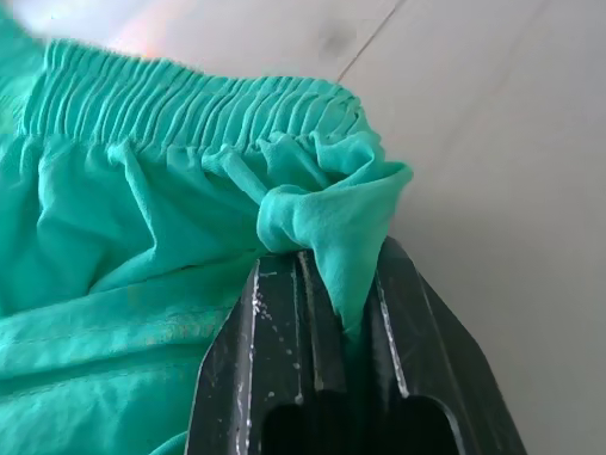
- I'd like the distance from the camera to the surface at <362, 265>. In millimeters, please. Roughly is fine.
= 68
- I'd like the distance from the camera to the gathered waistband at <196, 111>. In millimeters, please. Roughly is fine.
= 106
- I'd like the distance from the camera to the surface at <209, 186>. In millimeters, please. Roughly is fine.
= 97
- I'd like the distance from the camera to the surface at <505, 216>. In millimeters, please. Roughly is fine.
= 95
